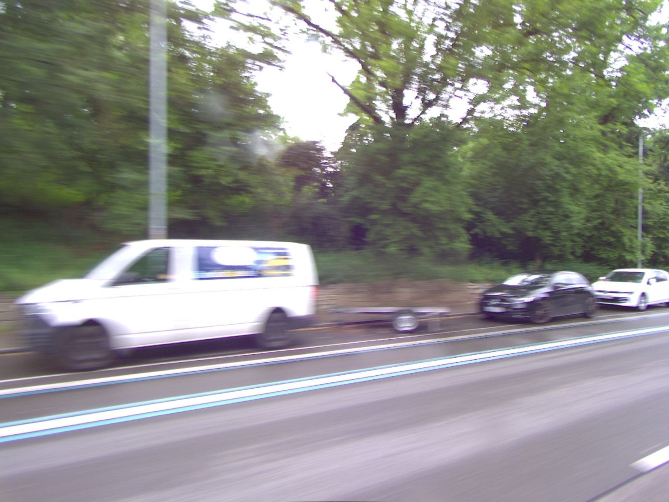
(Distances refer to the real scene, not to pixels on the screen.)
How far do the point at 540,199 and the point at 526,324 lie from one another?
9263mm

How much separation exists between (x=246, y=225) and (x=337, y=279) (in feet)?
11.6

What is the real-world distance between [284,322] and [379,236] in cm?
782

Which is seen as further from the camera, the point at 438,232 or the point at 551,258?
the point at 551,258

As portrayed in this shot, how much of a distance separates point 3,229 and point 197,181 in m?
5.44

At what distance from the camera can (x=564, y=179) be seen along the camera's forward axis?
1797 centimetres

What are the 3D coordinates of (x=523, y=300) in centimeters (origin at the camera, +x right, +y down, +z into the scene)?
(508, 127, 1098)

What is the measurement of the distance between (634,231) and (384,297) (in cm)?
1895

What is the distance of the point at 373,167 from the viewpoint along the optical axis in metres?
14.6

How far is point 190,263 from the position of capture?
22.8ft

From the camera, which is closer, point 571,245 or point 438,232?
point 438,232

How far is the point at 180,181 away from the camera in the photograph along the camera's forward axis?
476 inches

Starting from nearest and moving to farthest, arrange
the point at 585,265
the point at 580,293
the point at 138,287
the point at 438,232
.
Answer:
the point at 138,287 → the point at 580,293 → the point at 438,232 → the point at 585,265

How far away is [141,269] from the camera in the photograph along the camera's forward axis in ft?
20.8

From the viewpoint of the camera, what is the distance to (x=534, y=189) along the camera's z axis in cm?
1784

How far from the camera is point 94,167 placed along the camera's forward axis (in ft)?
38.8

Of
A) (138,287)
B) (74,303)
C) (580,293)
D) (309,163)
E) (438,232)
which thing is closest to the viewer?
(74,303)

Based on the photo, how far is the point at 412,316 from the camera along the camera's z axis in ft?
31.5

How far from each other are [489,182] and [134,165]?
1640 cm

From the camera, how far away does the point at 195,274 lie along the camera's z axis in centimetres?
696

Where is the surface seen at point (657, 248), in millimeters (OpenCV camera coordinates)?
(18766, -151, 23743)

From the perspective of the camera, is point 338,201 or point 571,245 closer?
point 338,201

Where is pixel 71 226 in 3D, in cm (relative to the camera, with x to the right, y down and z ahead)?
(-758, -68, 1198)
